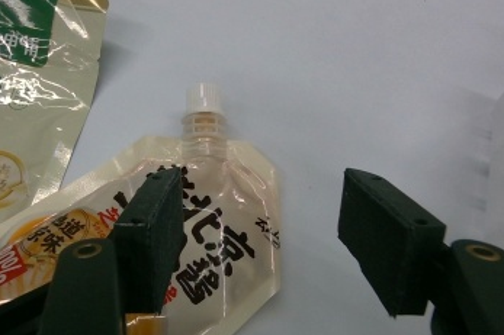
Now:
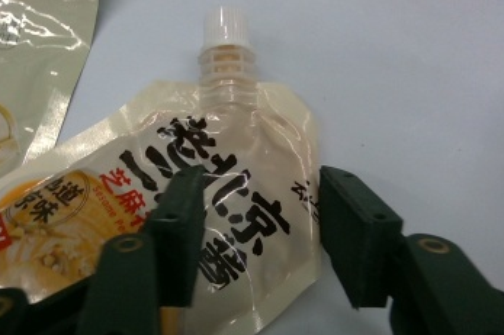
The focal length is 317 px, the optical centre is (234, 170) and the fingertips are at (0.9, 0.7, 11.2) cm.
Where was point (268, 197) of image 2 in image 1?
[236, 229]
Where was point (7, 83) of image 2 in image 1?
[20, 137]
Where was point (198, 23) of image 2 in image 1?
[181, 90]
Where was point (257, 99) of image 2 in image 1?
[228, 153]
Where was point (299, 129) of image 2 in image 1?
[263, 179]
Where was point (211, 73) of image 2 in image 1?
[192, 132]
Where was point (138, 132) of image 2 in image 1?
[130, 176]
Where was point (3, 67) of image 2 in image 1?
[17, 124]
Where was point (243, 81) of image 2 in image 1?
[216, 139]
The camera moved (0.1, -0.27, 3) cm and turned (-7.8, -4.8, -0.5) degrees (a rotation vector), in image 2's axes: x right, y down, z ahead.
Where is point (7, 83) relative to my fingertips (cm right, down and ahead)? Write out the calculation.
In image 1: (20, 137)
Lens distortion: small
Without the rotation = (20, 137) rotated by (7.8, 4.8, 0.5) degrees = (53, 94)
Shift in x = 53 − 7 = 46 px
Pixels from centre = 53 − 234 = -181 px
Depth = (focal length × move right − pixels from centre × move ahead) ÷ shift = (317 × 0.1 − (-181) × 3) ÷ 46 = (31.7 − (-543)) ÷ 46 = 574.7 ÷ 46 = 12.5 cm
Right of the camera ≈ -9.1 cm
Down from the camera ≈ -3.5 cm
Offset = (right, down, depth) − fingertips = (-9.1, -3.5, 12.5) − (0.9, 0.7, 11.2) = (-10.0, -4.2, 1.3) cm
If I closed now, would that point be between the fingertips? no
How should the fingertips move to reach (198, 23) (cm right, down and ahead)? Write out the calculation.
In image 1: (181, 90)
Lens distortion: small
Without the rotation = (181, 90) rotated by (7.8, 4.8, 0.5) degrees = (207, 43)
Shift in y = 43 − 23 = 20 px
Pixels from centre = 43 − 170 = -127 px
Depth = (focal length × move down − pixels from centre × move ahead) ÷ shift = (317 × (-0.27) − (-127) × 3) ÷ 20 = (-85.59 − (-381)) ÷ 20 = 295.41 ÷ 20 = 14.8 cm
Right of the camera = (x − centre x) × depth ÷ focal length = (198 − 234) × 14.8 ÷ 317 = -1.7 cm
Down from the camera = (y − centre y) × depth ÷ focal length = (23 − 170) × 14.8 ÷ 317 = -6.9 cm
Offset = (right, down, depth) − fingertips = (-1.7, -6.9, 14.8) − (0.9, 0.7, 11.2) = (-2.6, -7.6, 3.6) cm
If I closed now, would that point be between the fingertips? no
